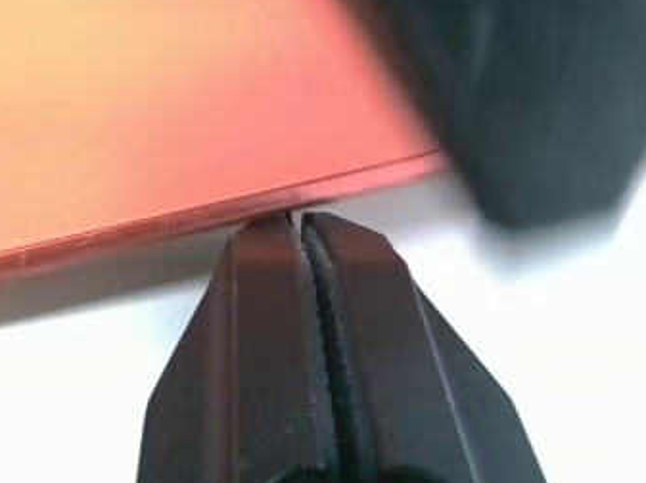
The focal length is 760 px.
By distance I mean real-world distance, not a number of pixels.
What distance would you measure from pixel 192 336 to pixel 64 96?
1.68 inches

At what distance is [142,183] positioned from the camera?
92mm

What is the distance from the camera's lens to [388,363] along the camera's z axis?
6.8cm

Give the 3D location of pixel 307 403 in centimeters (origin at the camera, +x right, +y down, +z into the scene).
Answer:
(-0.1, 1.3, 6.3)

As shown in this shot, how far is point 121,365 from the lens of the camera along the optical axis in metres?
0.095

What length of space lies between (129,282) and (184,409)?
0.033 meters

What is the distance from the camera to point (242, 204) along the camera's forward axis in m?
0.094

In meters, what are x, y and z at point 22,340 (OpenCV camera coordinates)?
(-0.037, 0.012, 0.090)

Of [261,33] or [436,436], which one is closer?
[436,436]

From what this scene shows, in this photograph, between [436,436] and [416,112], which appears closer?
[436,436]

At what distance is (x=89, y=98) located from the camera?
9.6 cm

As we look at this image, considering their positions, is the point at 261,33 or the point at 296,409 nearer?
the point at 296,409

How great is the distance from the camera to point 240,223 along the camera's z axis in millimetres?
96

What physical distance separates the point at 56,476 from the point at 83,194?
34mm

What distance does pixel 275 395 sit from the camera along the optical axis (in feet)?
0.209

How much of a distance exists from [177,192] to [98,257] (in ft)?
0.041

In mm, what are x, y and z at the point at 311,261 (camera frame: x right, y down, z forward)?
(-1, 2, 81)

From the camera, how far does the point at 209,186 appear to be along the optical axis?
9.4cm

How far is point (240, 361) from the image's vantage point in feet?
0.217

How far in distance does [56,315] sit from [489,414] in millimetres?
52

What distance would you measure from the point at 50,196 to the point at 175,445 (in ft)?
0.136
